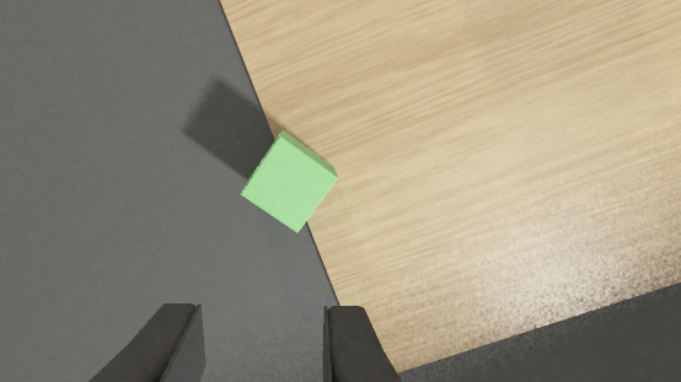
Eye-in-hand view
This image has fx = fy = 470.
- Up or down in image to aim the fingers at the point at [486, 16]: up
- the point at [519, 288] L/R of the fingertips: right
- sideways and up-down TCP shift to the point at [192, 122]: left: 6.3 centimeters, then up: 3.0 centimeters
